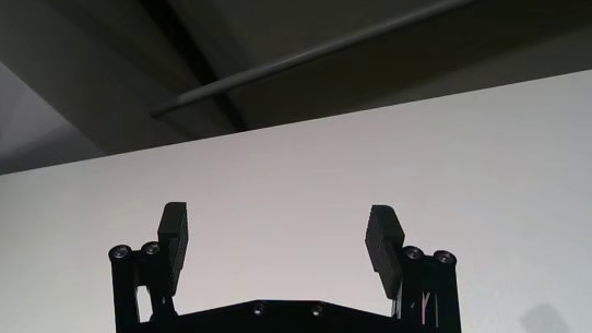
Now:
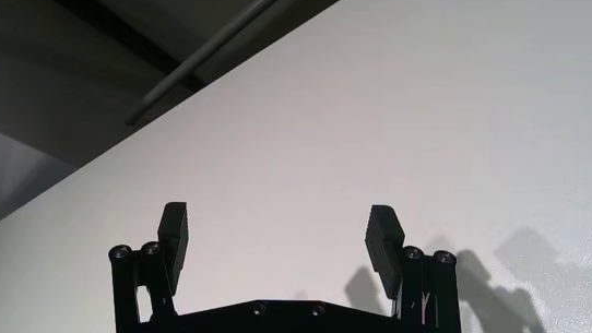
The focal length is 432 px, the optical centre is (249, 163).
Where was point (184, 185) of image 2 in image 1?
[249, 218]
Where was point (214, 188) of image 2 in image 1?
[288, 233]
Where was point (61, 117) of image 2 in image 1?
[94, 92]
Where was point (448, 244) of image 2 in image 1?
out of view
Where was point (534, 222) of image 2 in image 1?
out of view
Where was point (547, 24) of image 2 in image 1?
out of view
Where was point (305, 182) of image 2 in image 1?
hidden
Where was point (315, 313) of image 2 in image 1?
on the gripper
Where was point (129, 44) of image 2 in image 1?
[169, 36]
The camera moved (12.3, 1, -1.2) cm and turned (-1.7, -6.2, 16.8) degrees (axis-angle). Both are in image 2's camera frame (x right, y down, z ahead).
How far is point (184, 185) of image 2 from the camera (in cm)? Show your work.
In image 1: (249, 218)
Lens distortion: small
With the camera's turn undone = (249, 218) rotated by (1.7, 6.2, -16.8) degrees = (309, 196)
Shift in x = 309 - 184 = 125 px
Pixels from centre = 309 - 249 = 60 px
Depth = (focal length * move right - pixels from centre * move ahead) / shift = (432 * 12.3 - 60 * (-1.2)) / 125 = (5313.6 - (-72)) / 125 = 5385.6 / 125 = 43.1 cm
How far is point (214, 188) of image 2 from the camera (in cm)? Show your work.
In image 1: (288, 233)
Lens distortion: small
With the camera's turn undone = (288, 233) rotated by (1.7, 6.2, -16.8) degrees = (352, 200)
Shift in x = 352 - 214 = 138 px
Pixels from centre = 352 - 249 = 103 px
Depth = (focal length * move right - pixels from centre * move ahead) / shift = (432 * 12.3 - 103 * (-1.2)) / 138 = (5313.6 - (-123.6)) / 138 = 5437.2 / 138 = 39.4 cm
